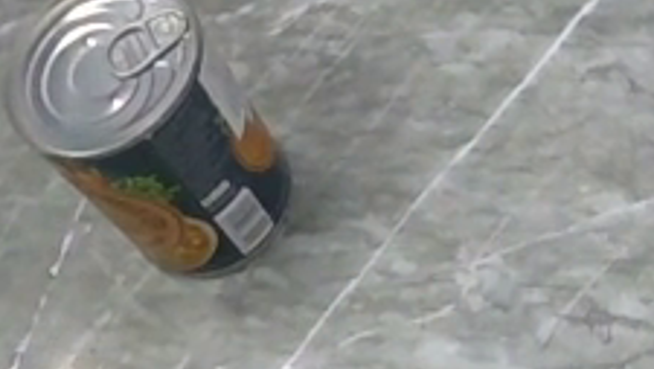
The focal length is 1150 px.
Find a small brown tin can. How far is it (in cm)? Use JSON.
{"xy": [152, 167], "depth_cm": 39.4}
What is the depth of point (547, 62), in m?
0.46
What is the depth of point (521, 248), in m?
0.43
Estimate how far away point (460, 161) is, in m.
0.46
